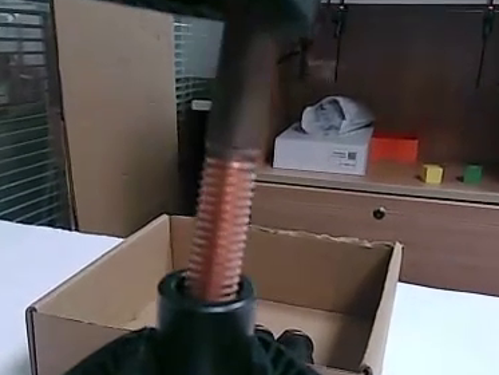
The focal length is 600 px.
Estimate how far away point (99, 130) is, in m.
1.239
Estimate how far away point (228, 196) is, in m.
0.114
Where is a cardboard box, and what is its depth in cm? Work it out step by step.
Position in the image: (337, 154)
Endpoints: (275, 148), (368, 151)
Size in pixels = sqrt((368 - 275)^2 + (151 - 148)^2) = 93 px
Actual size ≈ 18.8 cm
Distance from the camera = focal length * actual size / size in pixels = 600 * 18.8 / 93 = 121.3 cm
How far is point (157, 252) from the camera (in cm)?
40.0
